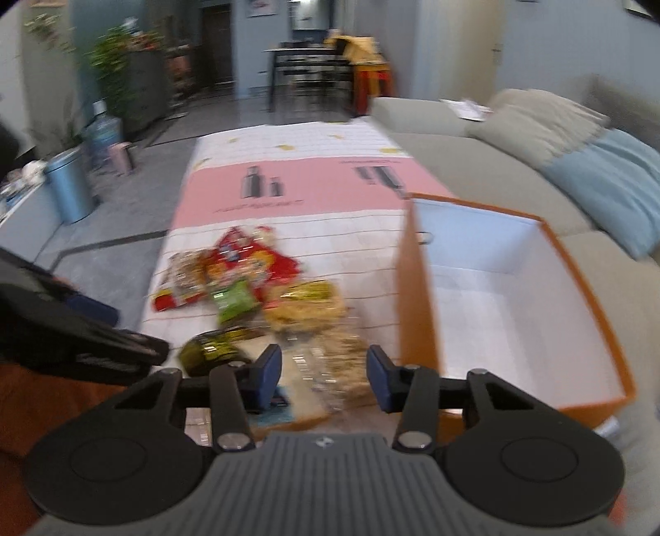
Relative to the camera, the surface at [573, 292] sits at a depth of 283 mm.
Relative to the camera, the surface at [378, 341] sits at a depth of 351 mm.
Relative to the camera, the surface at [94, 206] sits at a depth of 1441 mm.
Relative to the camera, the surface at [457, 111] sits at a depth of 1162 mm.
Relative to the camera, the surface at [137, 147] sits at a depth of 2312 mm.
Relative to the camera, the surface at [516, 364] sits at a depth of 319 mm.
